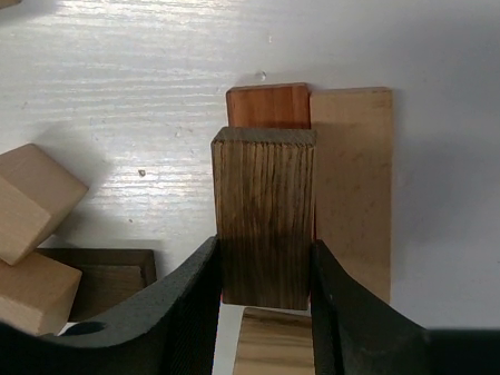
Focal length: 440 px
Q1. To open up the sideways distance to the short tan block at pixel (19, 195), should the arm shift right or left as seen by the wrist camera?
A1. right

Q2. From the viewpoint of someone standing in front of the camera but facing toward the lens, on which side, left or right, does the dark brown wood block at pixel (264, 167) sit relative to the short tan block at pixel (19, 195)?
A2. left

